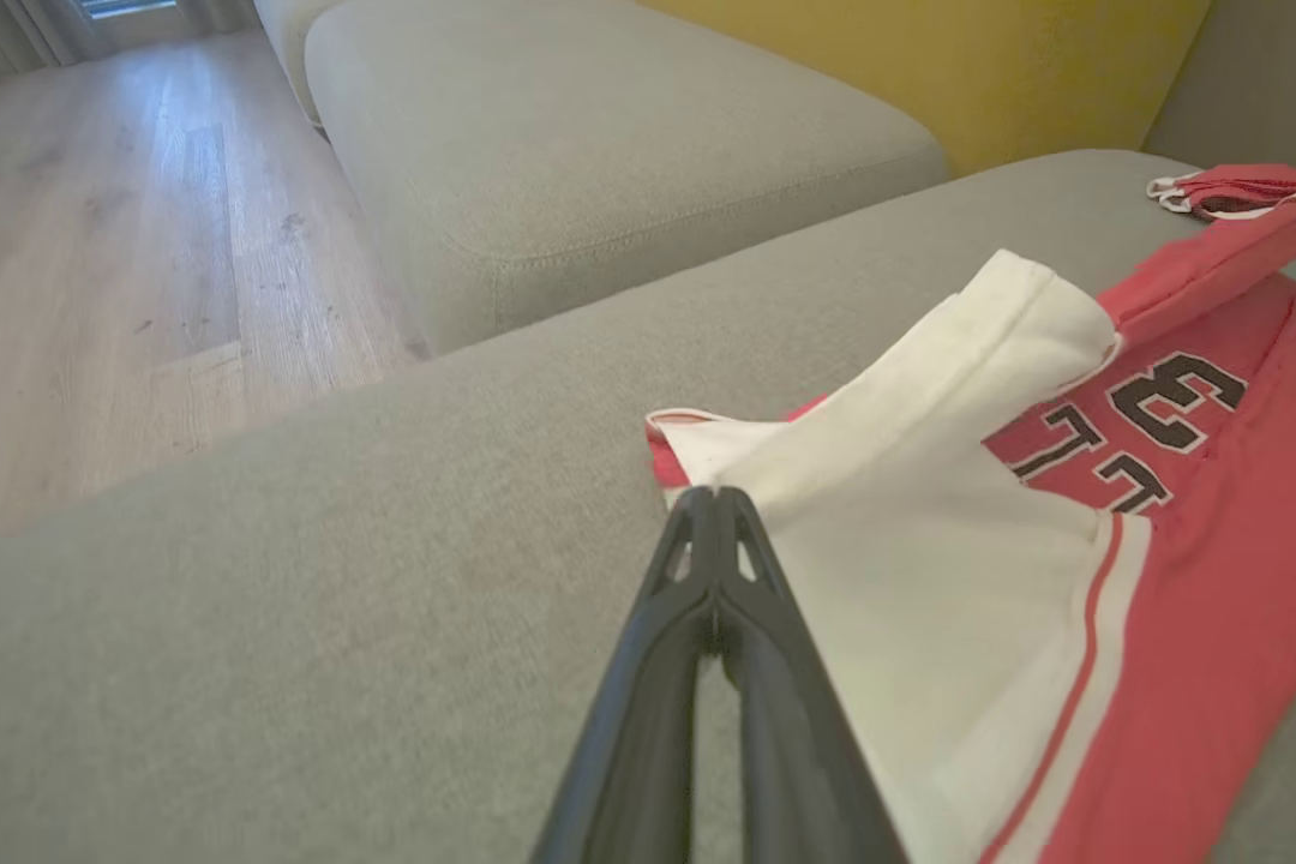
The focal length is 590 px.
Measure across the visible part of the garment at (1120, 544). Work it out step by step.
Real size ≈ 16.3 cm
Edge pixels: (988, 263), (1236, 790)
Apparent size = √((1236 - 988)² + (790 - 263)²) = 582 px
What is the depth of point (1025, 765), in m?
0.15
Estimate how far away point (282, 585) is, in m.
0.20
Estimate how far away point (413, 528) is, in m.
0.22
